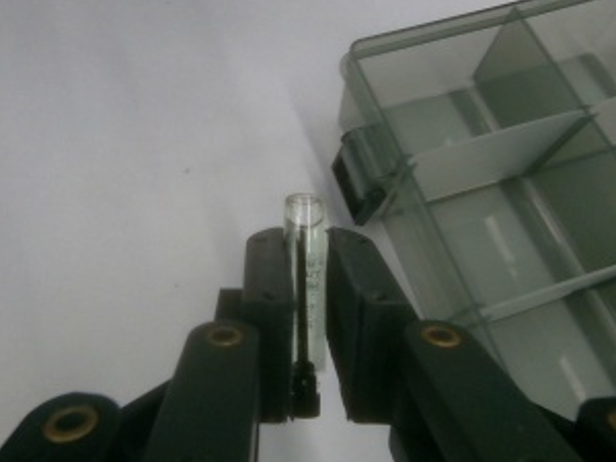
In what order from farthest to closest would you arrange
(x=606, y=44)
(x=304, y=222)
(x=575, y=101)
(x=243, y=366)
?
(x=606, y=44), (x=575, y=101), (x=304, y=222), (x=243, y=366)

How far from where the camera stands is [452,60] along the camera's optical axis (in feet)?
0.589

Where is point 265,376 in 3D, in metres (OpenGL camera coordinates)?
(-0.007, -0.024, -0.074)

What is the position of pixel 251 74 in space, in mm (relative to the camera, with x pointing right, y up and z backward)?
(-25, 69, -196)

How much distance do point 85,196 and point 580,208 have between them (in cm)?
18.3

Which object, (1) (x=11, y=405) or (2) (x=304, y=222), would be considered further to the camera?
(1) (x=11, y=405)

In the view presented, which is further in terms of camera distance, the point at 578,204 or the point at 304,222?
the point at 578,204

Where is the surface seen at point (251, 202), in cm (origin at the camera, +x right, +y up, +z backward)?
(-2.2, 1.1, -17.4)

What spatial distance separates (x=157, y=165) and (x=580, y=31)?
0.181 metres

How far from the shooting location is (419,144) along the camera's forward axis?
7.43 inches

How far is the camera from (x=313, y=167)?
0.182 meters

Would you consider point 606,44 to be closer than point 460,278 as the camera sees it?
No

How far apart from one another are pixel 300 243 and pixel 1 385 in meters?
0.125

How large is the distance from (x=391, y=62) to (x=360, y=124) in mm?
29

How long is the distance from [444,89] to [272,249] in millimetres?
140

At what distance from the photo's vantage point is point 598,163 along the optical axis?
0.152 m

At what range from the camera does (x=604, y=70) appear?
0.209 metres

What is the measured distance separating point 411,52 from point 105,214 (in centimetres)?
12.9

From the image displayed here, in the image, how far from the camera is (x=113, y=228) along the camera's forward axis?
0.540ft

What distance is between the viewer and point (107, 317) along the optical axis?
0.152m

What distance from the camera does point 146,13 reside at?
0.204 meters

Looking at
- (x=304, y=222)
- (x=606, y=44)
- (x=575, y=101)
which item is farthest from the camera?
(x=606, y=44)

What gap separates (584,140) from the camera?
6.07 inches
